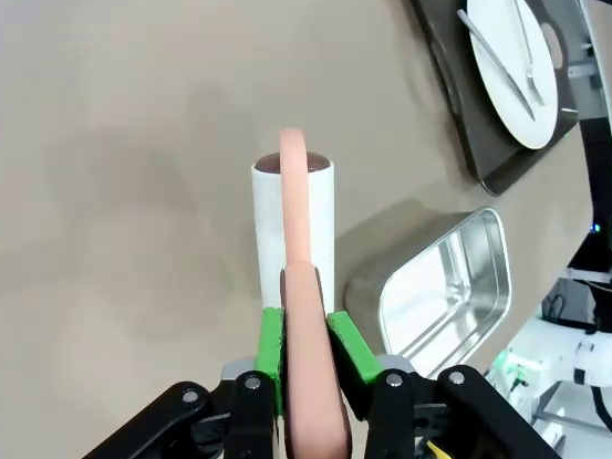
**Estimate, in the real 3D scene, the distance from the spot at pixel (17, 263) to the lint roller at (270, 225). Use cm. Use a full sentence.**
The straight-line distance between the spot at pixel (17, 263) and the lint roller at (270, 225) is 16.3 centimeters.

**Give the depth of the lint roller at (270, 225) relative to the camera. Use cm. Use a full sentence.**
As far as I can tell, the lint roller at (270, 225) is 19.7 centimeters from the camera.

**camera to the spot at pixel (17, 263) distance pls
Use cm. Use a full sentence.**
From the viewpoint of this photo, the spot at pixel (17, 263) is 20.3 centimeters away.

